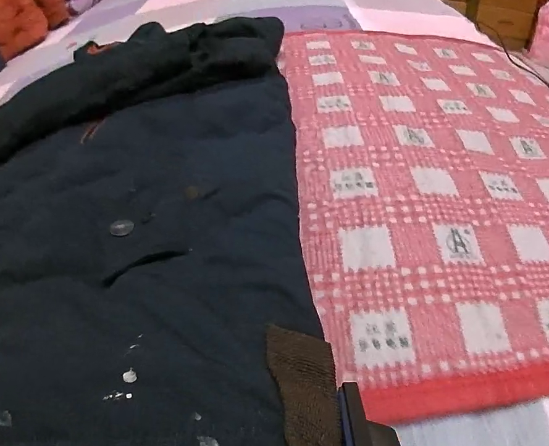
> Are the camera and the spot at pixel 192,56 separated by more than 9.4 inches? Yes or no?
yes
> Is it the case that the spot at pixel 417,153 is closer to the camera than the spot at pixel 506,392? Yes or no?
no
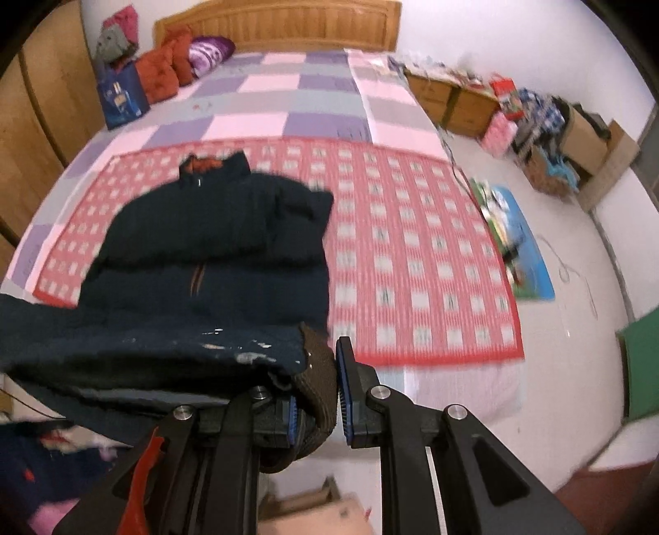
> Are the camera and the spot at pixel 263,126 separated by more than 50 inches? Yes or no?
no
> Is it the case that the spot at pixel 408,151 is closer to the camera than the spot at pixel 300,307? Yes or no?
no
